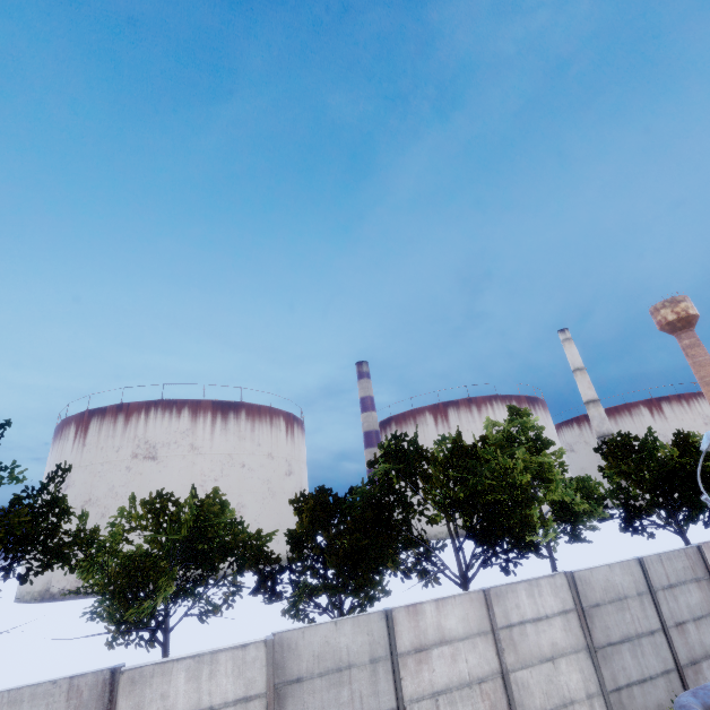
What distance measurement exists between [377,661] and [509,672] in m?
3.60

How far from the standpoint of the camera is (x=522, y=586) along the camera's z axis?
1025 centimetres

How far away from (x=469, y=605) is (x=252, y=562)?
7.22m

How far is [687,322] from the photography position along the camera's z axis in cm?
7808

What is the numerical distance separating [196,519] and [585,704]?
13081mm

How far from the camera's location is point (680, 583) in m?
11.7

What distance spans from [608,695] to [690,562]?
219 inches

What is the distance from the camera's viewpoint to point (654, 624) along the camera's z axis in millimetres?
10839

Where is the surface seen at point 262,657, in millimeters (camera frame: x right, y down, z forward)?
(-1972, 6486, 7703)

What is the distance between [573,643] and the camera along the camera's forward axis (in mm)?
9977

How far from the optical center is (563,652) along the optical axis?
9.79 m

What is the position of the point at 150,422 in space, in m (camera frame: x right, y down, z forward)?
(-37.43, 12.63, 66.20)

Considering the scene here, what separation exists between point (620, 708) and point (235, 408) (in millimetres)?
70707

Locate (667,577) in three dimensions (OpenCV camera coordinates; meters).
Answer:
(10.05, 7.20, 11.64)

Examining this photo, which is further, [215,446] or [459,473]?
[215,446]

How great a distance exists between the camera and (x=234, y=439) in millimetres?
70389

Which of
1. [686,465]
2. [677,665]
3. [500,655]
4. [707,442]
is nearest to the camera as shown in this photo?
[500,655]

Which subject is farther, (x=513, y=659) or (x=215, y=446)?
(x=215, y=446)

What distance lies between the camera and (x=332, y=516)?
13380 mm

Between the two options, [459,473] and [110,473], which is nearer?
[459,473]

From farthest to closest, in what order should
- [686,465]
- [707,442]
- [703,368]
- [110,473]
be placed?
[703,368], [110,473], [686,465], [707,442]

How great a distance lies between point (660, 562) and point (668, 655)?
2.47 meters

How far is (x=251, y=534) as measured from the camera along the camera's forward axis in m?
15.6
